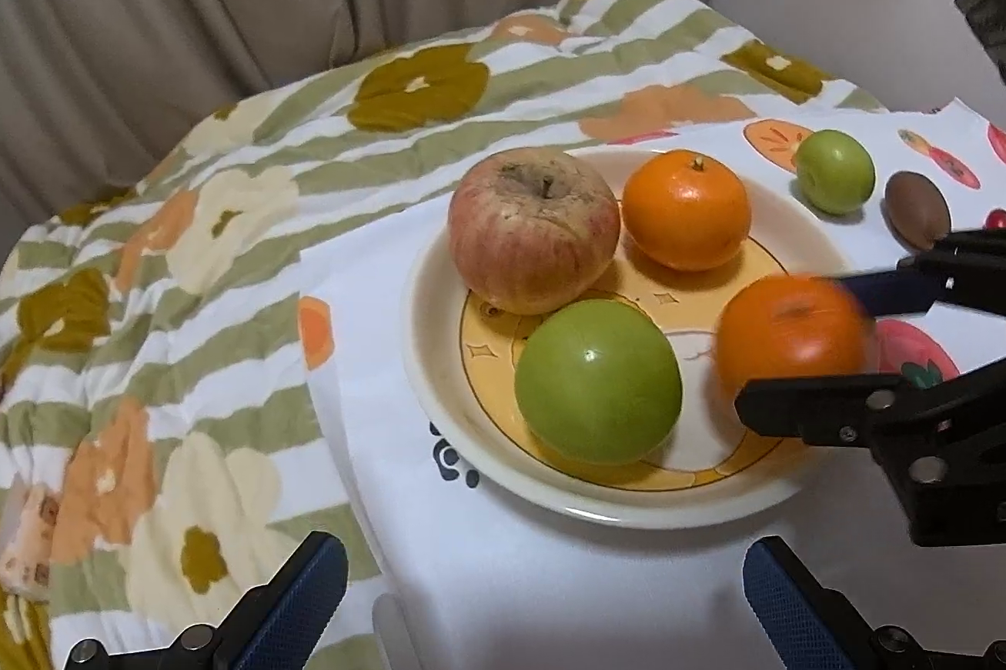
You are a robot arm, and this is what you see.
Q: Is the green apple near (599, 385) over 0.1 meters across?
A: No
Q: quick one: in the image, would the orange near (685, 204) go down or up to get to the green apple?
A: Down
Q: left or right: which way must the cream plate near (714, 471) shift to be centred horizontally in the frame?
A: Left
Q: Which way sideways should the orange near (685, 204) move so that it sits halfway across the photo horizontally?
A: Left
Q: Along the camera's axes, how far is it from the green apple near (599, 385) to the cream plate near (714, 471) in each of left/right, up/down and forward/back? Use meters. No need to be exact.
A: 0.05 meters to the right, then 0.03 meters down, then 0.03 meters forward
